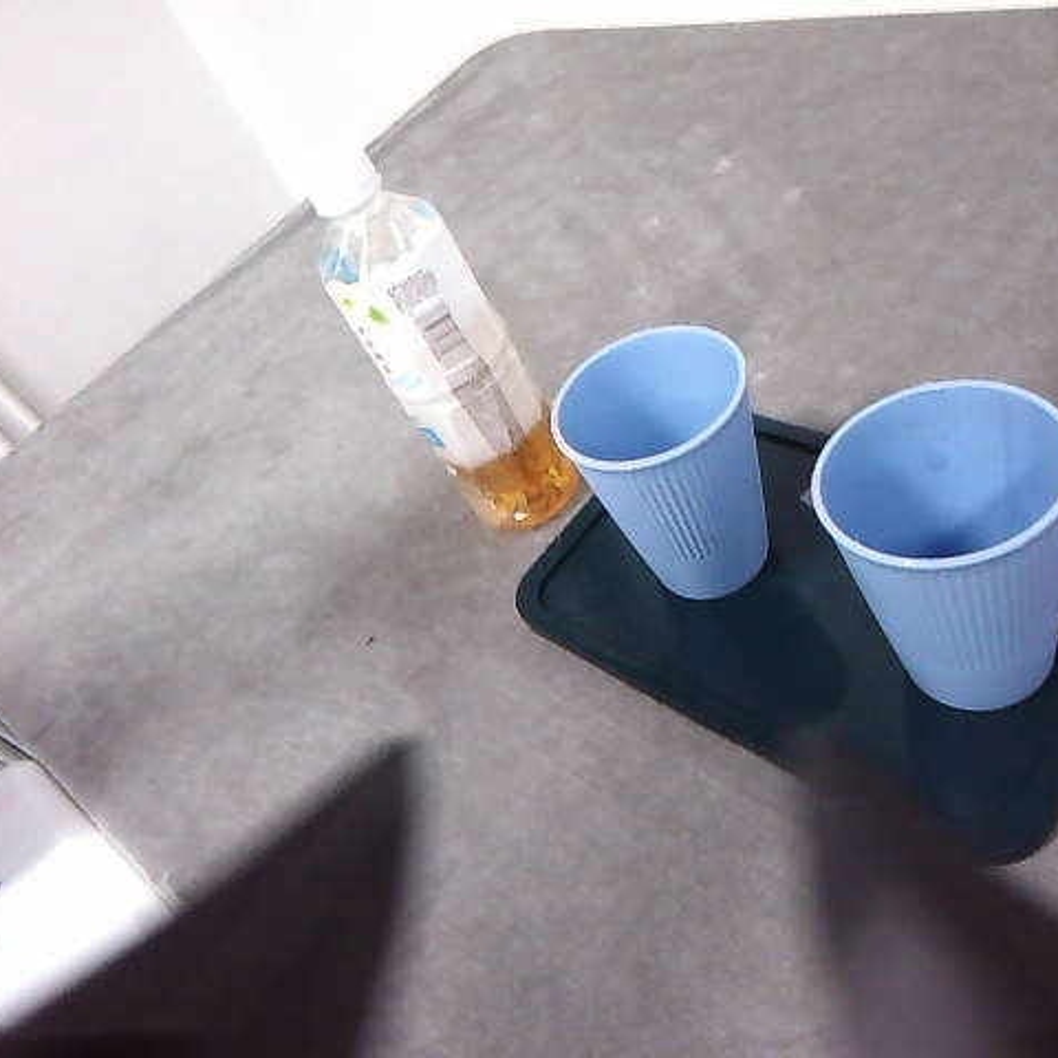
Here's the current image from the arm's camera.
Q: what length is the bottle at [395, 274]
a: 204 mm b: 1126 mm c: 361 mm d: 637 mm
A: a
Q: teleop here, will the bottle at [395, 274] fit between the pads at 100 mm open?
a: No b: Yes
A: b
